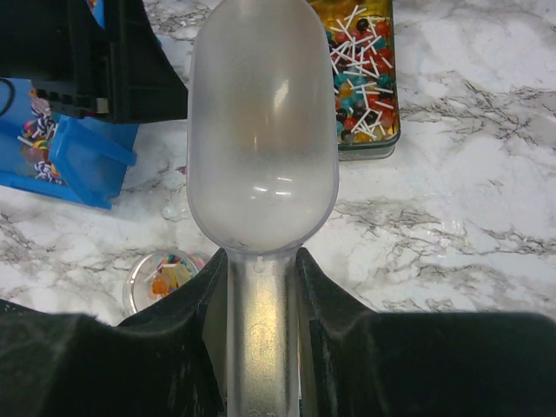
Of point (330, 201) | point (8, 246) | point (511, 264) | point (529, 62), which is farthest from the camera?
point (8, 246)

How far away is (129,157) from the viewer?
406 mm

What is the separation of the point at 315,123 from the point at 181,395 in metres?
0.097

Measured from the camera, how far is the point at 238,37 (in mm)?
125

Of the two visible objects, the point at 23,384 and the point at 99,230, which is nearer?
the point at 23,384

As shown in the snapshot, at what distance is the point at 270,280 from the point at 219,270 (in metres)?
0.019

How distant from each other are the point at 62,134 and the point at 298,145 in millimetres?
284

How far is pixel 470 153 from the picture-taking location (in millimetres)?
349

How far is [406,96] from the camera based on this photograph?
37.0 cm

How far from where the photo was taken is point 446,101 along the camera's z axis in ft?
1.185

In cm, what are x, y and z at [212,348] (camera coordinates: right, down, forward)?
(-1.7, 3.4, 8.5)

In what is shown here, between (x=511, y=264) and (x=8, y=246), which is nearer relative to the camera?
(x=511, y=264)

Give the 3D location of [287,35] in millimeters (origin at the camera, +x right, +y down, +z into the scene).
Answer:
(2, -65, 125)

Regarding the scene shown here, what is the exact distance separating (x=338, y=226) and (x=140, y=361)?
32.6cm

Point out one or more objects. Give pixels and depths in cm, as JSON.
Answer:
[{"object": "translucent plastic scoop", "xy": [261, 130], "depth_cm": 12.3}]

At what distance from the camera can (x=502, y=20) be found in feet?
1.191

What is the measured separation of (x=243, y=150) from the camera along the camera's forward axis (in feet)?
0.402

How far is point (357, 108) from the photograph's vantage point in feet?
1.184
